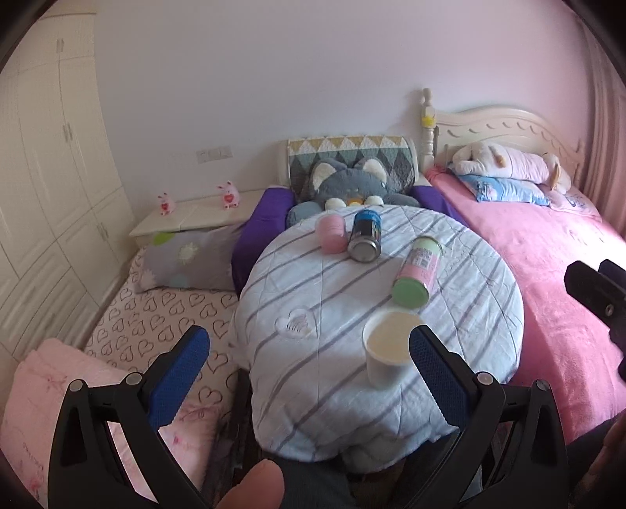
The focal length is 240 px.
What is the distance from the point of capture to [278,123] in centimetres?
122.9

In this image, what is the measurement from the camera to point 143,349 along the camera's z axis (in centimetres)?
81.2

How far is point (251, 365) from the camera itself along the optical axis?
35.8 cm

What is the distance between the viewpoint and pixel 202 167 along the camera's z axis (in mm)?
1418

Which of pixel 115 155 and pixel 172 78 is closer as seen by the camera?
pixel 172 78

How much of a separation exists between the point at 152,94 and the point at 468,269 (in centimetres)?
188.8

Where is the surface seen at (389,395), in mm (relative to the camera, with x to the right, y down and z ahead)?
(103, 173, 255)

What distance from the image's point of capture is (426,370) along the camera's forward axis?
9.0cm

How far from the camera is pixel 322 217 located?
0.514m

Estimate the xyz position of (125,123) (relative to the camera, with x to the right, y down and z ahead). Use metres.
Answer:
(-1.350, -0.991, 1.193)

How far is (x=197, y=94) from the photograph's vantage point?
1119 mm

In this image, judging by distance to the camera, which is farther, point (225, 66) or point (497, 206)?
point (225, 66)

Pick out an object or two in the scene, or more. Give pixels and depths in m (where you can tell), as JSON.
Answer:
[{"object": "pink bed", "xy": [547, 274]}, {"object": "pink-and-green can", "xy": [415, 274], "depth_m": 0.336}, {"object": "white paper cup", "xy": [387, 350], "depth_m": 0.218}, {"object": "striped cloth", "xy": [313, 371], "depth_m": 0.298}, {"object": "heart-print mattress", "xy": [164, 313], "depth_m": 0.973}, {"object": "blue can", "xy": [364, 234], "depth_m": 0.441}]

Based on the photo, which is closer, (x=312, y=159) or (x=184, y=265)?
(x=184, y=265)

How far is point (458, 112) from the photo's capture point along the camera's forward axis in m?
1.038

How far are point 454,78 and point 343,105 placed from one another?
2.379ft

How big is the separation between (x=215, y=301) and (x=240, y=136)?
97.0cm

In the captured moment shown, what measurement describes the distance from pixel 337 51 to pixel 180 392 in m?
1.465
